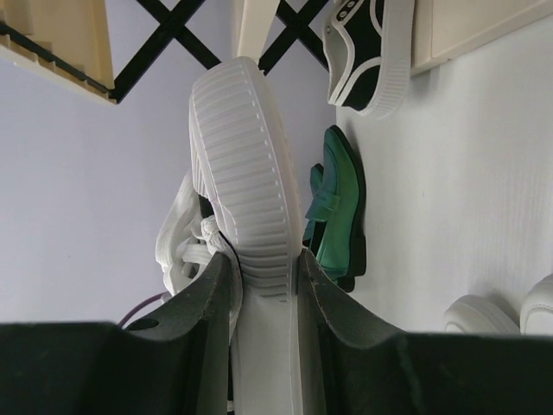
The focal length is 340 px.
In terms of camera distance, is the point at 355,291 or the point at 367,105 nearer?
the point at 367,105

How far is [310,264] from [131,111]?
0.74 meters

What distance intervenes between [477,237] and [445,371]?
1.219ft

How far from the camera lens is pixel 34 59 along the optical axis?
318 millimetres

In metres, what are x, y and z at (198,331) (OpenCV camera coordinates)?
(-0.015, 0.024, 0.067)

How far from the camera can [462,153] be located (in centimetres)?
36.2

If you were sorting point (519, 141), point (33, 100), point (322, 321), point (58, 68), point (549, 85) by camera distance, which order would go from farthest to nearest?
point (33, 100) > point (58, 68) > point (519, 141) > point (549, 85) > point (322, 321)

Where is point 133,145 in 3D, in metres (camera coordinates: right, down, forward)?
(-0.318, -0.144, 0.750)

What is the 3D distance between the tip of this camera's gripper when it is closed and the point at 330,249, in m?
0.51

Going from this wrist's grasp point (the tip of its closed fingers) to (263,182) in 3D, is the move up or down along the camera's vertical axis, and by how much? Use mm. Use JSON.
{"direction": "up", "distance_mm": 30}

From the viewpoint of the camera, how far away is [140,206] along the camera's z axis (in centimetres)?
77.9

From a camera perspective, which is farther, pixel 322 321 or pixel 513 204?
pixel 513 204

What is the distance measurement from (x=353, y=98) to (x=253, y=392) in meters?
0.35

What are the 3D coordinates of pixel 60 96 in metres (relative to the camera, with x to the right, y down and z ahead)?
(-0.457, -0.242, 0.710)

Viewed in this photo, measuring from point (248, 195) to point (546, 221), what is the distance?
270 millimetres

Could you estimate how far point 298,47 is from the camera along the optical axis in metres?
0.76

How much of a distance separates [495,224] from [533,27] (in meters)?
0.17

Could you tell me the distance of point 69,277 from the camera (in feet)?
2.59

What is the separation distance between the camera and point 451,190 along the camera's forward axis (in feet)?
1.26

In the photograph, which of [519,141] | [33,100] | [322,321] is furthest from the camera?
[33,100]

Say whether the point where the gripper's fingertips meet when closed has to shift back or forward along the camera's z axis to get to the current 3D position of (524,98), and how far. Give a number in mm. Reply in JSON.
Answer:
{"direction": "forward", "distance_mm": 133}

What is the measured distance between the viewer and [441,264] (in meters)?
0.41

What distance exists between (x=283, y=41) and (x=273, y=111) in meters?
0.44

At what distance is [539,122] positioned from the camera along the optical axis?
0.27 m

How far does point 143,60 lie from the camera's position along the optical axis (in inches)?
19.89

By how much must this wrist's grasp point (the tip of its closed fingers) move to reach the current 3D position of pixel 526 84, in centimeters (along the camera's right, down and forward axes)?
(21.3, -12.5, 13.0)

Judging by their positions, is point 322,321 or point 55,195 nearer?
point 322,321
